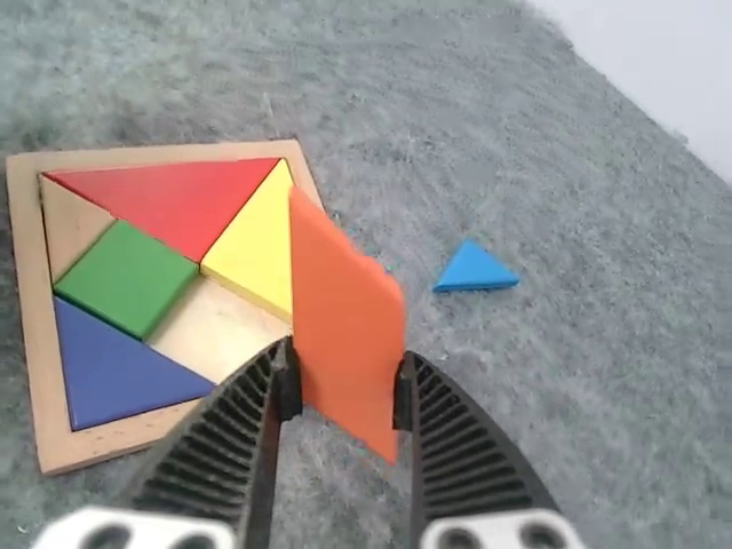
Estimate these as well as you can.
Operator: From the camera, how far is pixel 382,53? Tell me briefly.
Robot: Maybe 334 mm.
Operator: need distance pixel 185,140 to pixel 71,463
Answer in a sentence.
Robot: They're about 154 mm apart.
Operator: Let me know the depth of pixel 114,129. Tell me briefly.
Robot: 243 mm, roughly.
